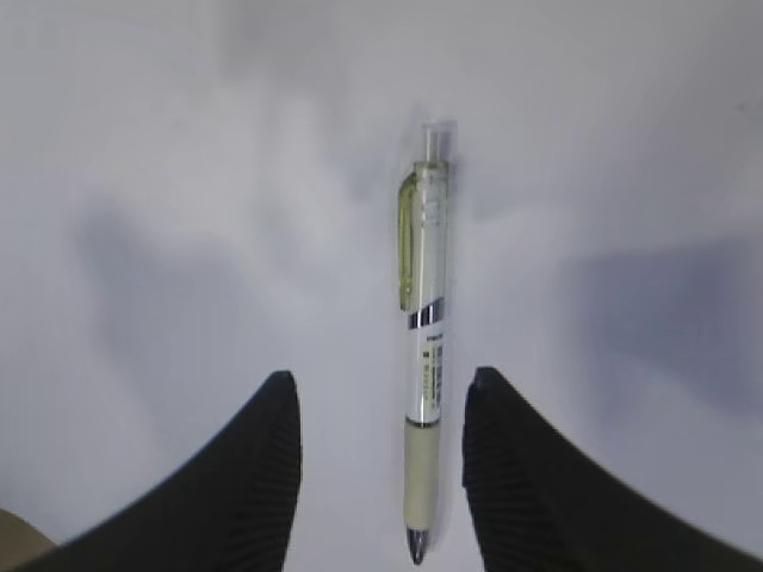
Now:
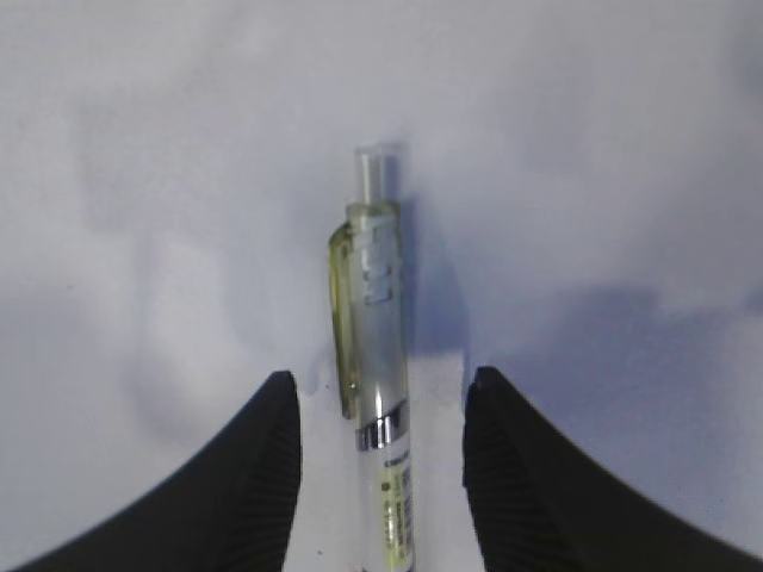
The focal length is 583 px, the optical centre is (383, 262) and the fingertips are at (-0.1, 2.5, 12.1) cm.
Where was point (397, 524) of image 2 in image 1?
[432, 383]
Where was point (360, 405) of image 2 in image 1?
[413, 300]
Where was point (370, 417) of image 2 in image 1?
[418, 307]
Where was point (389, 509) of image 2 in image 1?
[427, 371]
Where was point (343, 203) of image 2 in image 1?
[412, 159]
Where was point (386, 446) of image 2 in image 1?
[429, 326]
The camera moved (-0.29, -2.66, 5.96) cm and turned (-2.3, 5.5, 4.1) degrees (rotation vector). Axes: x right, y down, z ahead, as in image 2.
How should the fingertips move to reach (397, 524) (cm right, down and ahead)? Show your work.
Same point in image 1: (432, 383)
Lens distortion: small
Corrected for the turn = (432, 383) rotated by (2.3, -5.5, -4.1) degrees = (383, 357)
Shift in y = 357 - 524 = -167 px
Pixels from centre = 357 - 262 = 95 px
Depth = (focal length * move down - pixels from centre * move ahead) / shift = (583 * (-2.66) - 95 * 5.96) / (-167) = (-1550.78 - 566.2) / (-167) = -2116.98 / (-167) = 12.7 cm
Right of the camera = (x - centre x) * depth / focal length = (397 - 383) * 12.7 / 583 = 0.3 cm
Down from the camera = (y - centre y) * depth / focal length = (524 - 262) * 12.7 / 583 = 5.7 cm
From the fingertips = (right, down, depth) - fingertips = (0.3, 5.7, 12.7) - (-0.1, 2.5, 12.1) = (0.4, 3.2, 0.6) cm
Between the fingers? no
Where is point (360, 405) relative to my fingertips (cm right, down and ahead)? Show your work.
Same point in image 1: (413, 300)
Lens distortion: small
Corrected for the turn = (413, 300) rotated by (2.3, -5.5, -4.1) degrees = (359, 276)
Shift in y = 276 - 405 = -129 px
Pixels from centre = 276 - 262 = 14 px
Depth = (focal length * move down - pixels from centre * move ahead) / shift = (583 * (-2.66) - 14 * 5.96) / (-129) = (-1550.78 - 83.44) / (-129) = -1634.22 / (-129) = 12.7 cm
Right of the camera = (x - centre x) * depth / focal length = (360 - 383) * 12.7 / 583 = -0.5 cm
Down from the camera = (y - centre y) * depth / focal length = (405 - 262) * 12.7 / 583 = 3.1 cm
From the fingertips = (right, down, depth) - fingertips = (-0.5, 3.1, 12.7) - (-0.1, 2.5, 12.1) = (-0.4, 0.6, 0.6) cm
Between the fingers? yes
